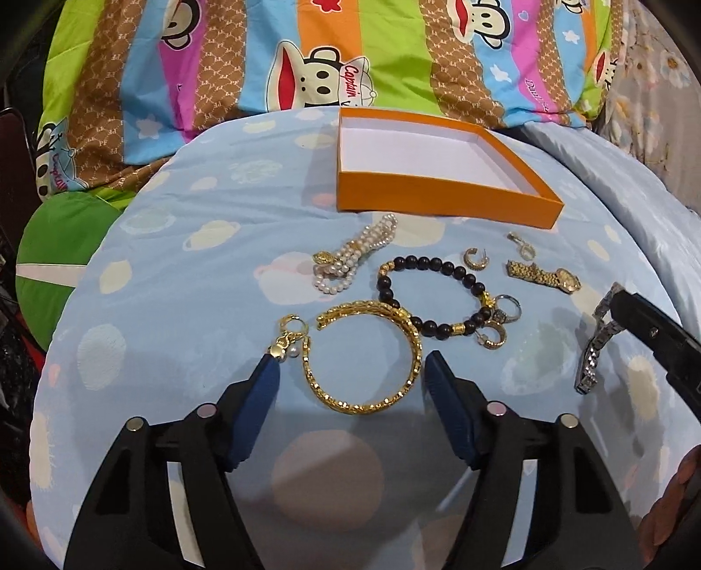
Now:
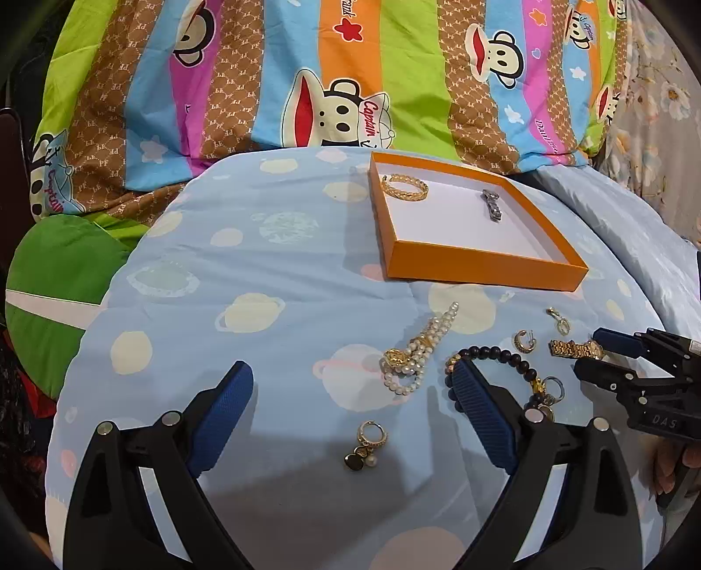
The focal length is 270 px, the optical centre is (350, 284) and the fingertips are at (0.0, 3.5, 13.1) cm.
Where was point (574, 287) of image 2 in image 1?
[550, 225]
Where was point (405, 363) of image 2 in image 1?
[330, 262]
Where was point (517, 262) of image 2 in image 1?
[477, 190]
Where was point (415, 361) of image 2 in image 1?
[342, 262]
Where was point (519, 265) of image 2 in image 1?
[480, 194]
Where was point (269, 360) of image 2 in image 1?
[217, 267]
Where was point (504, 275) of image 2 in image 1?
[466, 206]
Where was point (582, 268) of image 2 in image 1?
[555, 202]
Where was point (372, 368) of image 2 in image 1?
[305, 271]
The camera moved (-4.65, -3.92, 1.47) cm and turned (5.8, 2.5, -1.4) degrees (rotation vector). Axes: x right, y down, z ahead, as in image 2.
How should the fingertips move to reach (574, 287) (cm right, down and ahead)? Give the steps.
Match in image 1: (550, 225)
Lens distortion: too large to triangulate
Depth by eye ≈ 20.1 cm
Right of the camera ≈ 22.5 cm
Down from the camera ≈ 0.3 cm
From the fingertips = (right, down, depth) - fingertips = (22.5, 0.3, 20.1) - (0.0, 3.5, 13.1) = (22.5, -3.2, 7.0) cm
Would the fingertips close on that exact spot? no
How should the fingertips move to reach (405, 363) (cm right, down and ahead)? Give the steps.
Match in image 1: (330, 262)
Lens distortion: small
Without the rotation = (330, 262) rotated by (-5.8, -2.5, 1.4) degrees = (318, 289)
Shift in x = 318 - 405 = -87 px
Pixels from centre = 318 - 350 = -32 px
Depth = (focal length * move right - pixels from centre * move ahead) / shift = (270 * (-4.65) - (-32) * 1.47) / (-87) = (-1255.5 - (-47.04)) / (-87) = -1208.46 / (-87) = 13.9 cm
Right of the camera ≈ 3.0 cm
Down from the camera ≈ 4.2 cm
From the fingertips = (right, down, depth) - fingertips = (3.0, 4.2, 13.9) - (0.0, 3.5, 13.1) = (3.0, 0.7, 0.8) cm
Would the fingertips close on that exact spot? maybe
